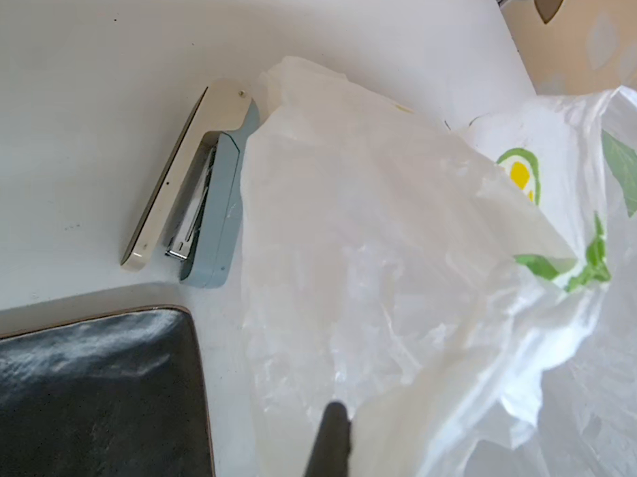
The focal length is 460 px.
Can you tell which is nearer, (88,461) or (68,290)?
(88,461)

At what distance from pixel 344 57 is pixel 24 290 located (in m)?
0.347

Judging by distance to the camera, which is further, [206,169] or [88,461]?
[206,169]

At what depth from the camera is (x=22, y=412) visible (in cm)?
27.9

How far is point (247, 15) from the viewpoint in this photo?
433 mm

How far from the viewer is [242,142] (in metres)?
0.355

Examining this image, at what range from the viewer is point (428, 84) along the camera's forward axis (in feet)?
1.755

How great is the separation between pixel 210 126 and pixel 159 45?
0.101 metres

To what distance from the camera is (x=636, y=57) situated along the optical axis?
1.916 feet

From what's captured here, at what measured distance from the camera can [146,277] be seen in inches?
13.23

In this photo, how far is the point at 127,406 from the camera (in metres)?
0.302

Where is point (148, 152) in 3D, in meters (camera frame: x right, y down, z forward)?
(-0.129, -0.064, 0.357)

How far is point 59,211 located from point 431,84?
41.1cm

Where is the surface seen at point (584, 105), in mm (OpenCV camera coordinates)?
(127, -59, 201)

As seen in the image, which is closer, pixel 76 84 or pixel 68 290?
pixel 68 290

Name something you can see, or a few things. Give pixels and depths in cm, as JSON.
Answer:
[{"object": "grey-white stapler", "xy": [192, 188], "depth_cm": 33.7}]

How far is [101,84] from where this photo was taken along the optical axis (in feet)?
1.160

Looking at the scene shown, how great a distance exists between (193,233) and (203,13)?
8.12 inches
